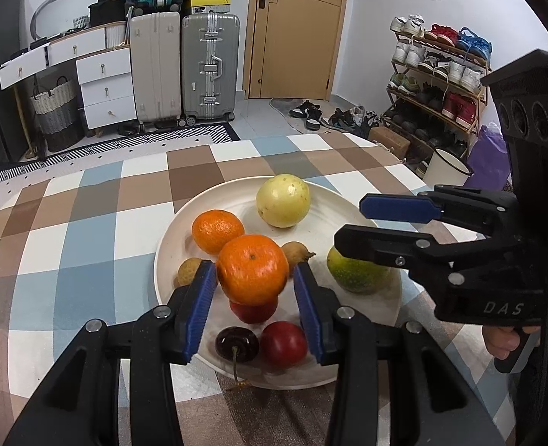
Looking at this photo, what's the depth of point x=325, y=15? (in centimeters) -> 168.5
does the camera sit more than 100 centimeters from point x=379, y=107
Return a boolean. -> true
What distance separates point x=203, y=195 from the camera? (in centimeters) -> 24.4
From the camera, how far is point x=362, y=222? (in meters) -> 0.259
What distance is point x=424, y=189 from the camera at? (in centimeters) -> 39.8
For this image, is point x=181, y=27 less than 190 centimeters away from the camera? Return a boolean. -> true
